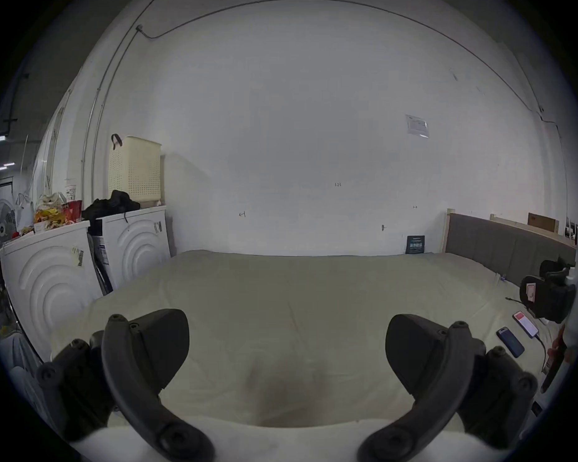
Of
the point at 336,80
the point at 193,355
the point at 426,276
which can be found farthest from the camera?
the point at 336,80

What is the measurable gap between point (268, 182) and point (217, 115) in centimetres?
68.3

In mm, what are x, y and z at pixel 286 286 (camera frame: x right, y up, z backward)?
(-12, -238, -729)

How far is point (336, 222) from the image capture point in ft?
3.784

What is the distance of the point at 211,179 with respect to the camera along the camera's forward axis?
1.165 m

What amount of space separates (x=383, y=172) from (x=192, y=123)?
1.479 metres

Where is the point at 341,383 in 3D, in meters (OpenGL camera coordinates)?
(0.114, -0.332, -0.279)

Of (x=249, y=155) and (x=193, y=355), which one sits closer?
(x=193, y=355)

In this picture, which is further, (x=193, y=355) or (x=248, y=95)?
(x=248, y=95)

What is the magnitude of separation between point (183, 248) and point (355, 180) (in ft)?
4.638

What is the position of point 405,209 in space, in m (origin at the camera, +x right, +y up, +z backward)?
(0.843, 0.155, -1.096)

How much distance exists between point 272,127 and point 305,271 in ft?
3.124

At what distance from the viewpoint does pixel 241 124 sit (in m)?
1.073

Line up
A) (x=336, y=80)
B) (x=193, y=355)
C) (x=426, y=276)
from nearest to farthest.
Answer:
(x=193, y=355) < (x=426, y=276) < (x=336, y=80)

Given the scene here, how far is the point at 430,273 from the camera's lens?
730 mm

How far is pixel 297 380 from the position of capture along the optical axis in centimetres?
29.6

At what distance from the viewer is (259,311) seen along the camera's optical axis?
553 mm

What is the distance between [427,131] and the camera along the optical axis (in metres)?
0.956

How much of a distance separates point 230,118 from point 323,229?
3.442 feet

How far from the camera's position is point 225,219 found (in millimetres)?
1212

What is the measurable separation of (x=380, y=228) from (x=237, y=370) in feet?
3.851

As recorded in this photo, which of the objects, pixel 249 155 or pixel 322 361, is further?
pixel 249 155

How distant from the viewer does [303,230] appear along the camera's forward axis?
46.50 inches
